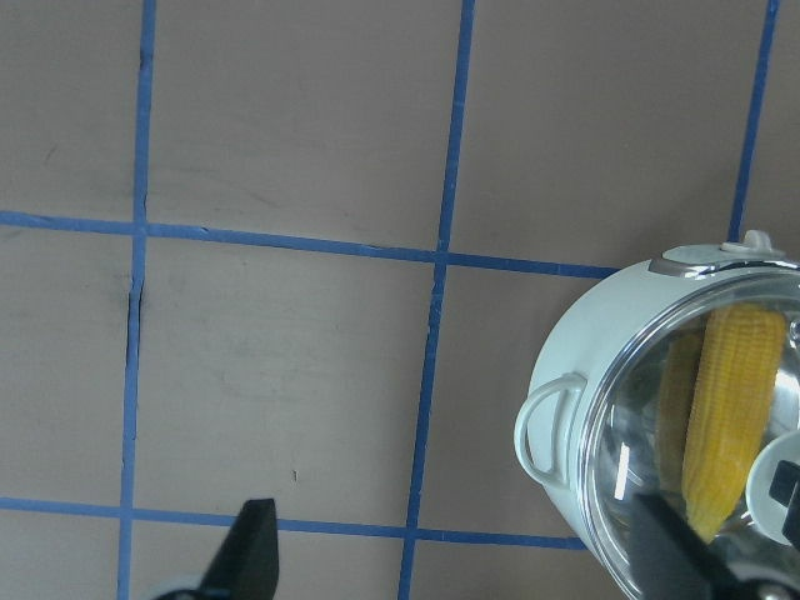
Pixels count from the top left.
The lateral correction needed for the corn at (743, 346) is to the right.
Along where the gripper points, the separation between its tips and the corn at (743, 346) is 236 mm.
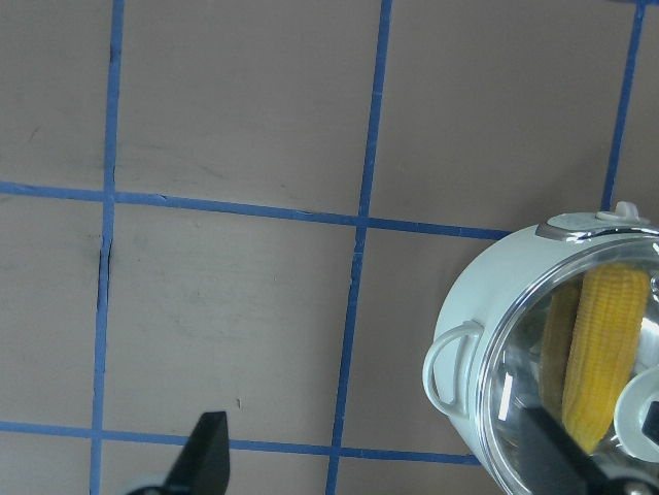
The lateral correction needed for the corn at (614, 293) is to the right.
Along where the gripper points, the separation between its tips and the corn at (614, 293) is 229 mm.
